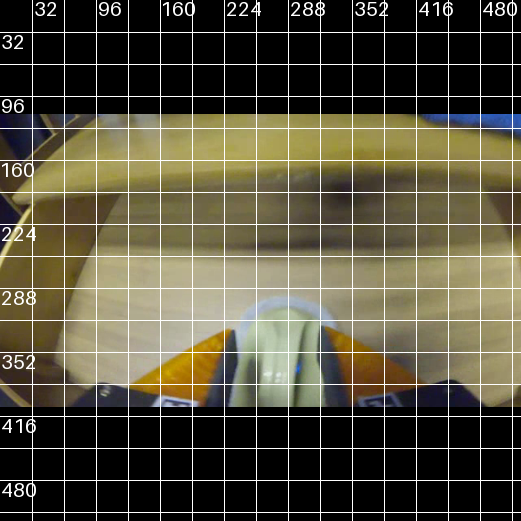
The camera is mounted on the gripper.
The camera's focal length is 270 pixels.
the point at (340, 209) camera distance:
260 millimeters
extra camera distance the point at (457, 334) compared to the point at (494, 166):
56 millimeters
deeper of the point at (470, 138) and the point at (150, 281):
the point at (150, 281)
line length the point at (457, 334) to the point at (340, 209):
182 millimeters
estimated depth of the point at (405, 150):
128 millimeters
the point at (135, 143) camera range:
183 millimeters
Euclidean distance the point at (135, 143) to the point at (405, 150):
203 millimeters
